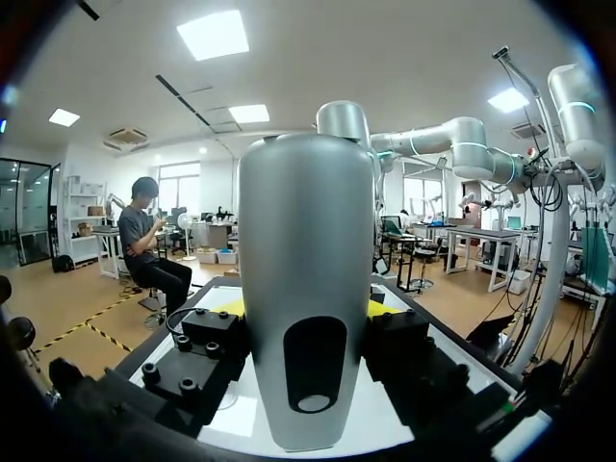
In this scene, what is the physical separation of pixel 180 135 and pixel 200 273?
9.175 feet

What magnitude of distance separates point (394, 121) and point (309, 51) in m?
2.22

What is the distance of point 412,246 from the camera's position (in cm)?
216.5

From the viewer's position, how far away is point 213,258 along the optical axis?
3566 mm

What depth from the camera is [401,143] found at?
632 mm

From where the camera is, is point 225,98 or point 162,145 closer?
point 225,98

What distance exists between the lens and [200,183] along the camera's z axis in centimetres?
506.5

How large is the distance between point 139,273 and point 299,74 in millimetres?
2552

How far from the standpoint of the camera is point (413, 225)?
4.07m

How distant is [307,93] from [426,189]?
4.39 meters

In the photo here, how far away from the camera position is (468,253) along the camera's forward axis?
2819 mm

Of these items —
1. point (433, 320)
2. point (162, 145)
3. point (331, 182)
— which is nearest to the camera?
point (331, 182)

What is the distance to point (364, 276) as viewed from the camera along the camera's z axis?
77 mm

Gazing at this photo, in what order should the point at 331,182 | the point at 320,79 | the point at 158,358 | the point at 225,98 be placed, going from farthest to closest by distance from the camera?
the point at 225,98 > the point at 320,79 > the point at 158,358 > the point at 331,182

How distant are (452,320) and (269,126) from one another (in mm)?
4108

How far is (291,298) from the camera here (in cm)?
6.9

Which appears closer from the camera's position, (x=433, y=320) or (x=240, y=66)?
(x=433, y=320)

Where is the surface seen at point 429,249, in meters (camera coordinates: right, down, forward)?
(1.870, 0.377, 2.713)

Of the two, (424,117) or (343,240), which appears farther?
(424,117)

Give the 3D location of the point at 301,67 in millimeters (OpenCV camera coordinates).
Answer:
(-69, -1760, 1777)

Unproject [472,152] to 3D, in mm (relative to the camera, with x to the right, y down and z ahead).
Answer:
(450, -199, 396)

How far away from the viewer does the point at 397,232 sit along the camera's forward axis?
2357 mm

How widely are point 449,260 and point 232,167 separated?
541.8 centimetres
